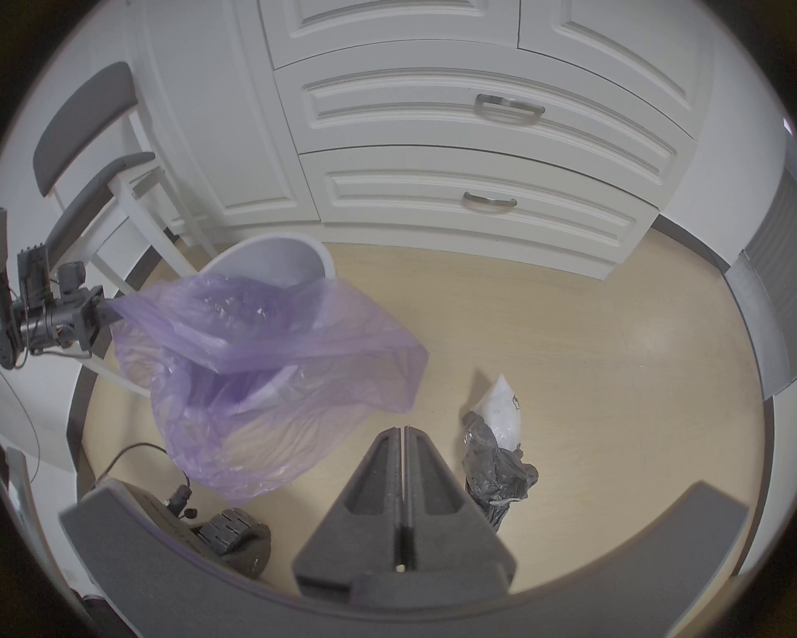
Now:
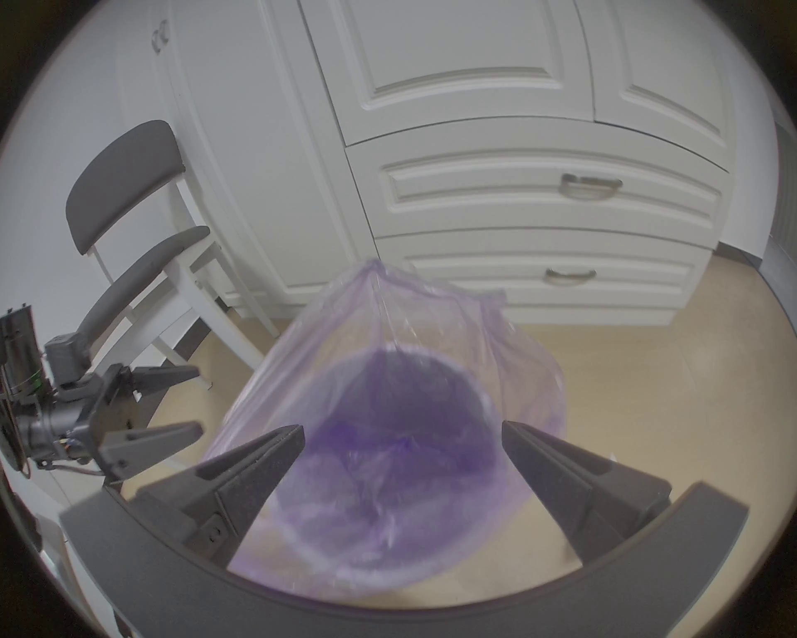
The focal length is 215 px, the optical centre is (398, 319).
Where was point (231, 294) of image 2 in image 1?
[176, 221]
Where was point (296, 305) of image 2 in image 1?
[235, 227]
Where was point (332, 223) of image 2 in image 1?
[262, 141]
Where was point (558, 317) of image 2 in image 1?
[481, 248]
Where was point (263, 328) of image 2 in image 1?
[206, 255]
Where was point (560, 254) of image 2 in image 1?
[477, 178]
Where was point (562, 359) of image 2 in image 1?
[478, 286]
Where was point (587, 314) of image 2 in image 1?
[512, 248]
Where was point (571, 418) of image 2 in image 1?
[475, 340]
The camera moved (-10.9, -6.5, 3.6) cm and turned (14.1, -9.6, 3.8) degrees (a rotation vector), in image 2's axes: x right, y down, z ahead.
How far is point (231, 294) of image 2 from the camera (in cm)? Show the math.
Same point in image 1: (176, 221)
Lens distortion: too large to triangulate
Estimated depth ≈ 72.0 cm
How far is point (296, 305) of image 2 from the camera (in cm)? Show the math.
Same point in image 1: (235, 227)
Lens distortion: too large to triangulate
Estimated depth ≈ 67.2 cm
